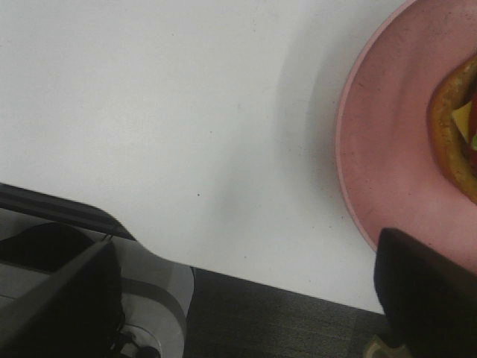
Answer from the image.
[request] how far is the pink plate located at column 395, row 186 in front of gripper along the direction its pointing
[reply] 0.134 metres
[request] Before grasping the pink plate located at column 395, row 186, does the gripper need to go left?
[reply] nope
